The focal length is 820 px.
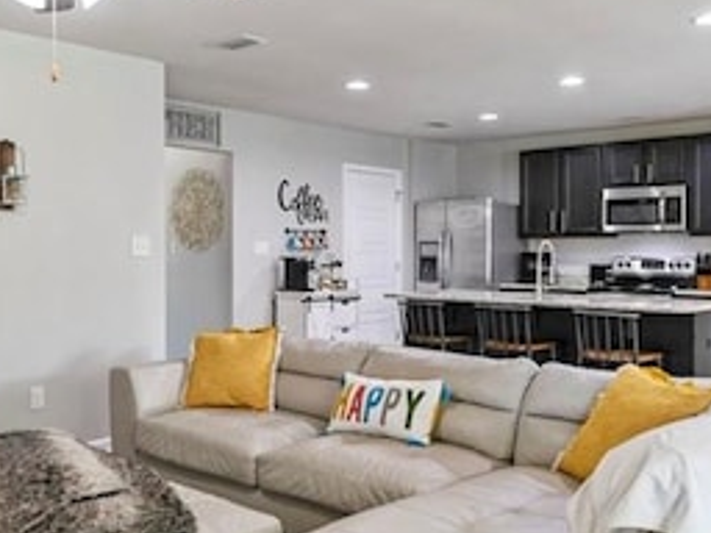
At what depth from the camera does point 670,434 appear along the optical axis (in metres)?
2.17

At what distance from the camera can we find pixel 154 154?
515cm

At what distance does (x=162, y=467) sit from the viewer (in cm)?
386

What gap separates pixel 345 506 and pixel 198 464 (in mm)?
868

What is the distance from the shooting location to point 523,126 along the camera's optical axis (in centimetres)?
805

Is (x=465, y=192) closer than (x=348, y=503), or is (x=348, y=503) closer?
(x=348, y=503)

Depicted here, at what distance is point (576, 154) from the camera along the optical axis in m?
8.34

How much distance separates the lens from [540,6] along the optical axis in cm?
394

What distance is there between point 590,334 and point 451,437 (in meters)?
2.58

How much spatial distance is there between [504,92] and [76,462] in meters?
4.44

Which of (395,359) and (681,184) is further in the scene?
(681,184)

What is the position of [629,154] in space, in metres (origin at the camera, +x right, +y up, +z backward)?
(2.61, 1.09, -7.98)

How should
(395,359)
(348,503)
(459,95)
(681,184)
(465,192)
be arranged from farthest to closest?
(465,192) > (681,184) > (459,95) > (395,359) > (348,503)

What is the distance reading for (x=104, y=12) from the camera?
158 inches

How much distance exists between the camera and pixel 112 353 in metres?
4.96

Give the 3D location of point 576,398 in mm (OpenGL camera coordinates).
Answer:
(845, -505, -3226)

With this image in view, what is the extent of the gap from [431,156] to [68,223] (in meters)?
5.36

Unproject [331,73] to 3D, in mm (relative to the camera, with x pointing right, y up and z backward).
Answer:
(-168, 1291, -5421)

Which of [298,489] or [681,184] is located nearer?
[298,489]

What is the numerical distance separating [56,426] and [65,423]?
0.21 ft

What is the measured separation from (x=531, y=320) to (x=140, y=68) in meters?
3.26

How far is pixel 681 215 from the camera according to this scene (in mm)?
7602

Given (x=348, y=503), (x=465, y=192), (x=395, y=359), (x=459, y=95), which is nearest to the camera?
(x=348, y=503)
